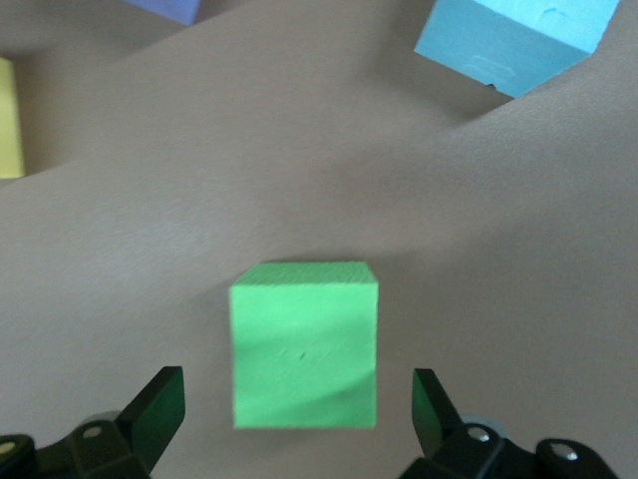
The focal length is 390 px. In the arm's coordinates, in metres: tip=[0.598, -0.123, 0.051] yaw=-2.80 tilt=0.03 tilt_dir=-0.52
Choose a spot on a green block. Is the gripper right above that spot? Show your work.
Green block: pixel (304, 344)
Spot straight below the gripper: (297, 390)
Error right in the picture ≈ 0.003 m
Error up in the picture ≈ 0.021 m
Picture right, in the arm's axes = (cos(yaw), sin(yaw)) = (cos(-2.80), sin(-2.80)) = (-0.942, -0.335)
Picture up, in the arm's axes = (-sin(yaw), cos(yaw)) = (0.335, -0.942)
Move = error right × picture right + error up × picture up = 0.003 × (-0.942, -0.335) + 0.021 × (0.335, -0.942) = (0.004, -0.021) m
New position = tip + move = (0.598, -0.123) + (0.004, -0.021) = (0.602, -0.144) m
Distance to move = √(0.004² + (-0.021)²) = 0.021 m
Lined up (within 0.02 m)? 0.021 ≥ 0.02, so no
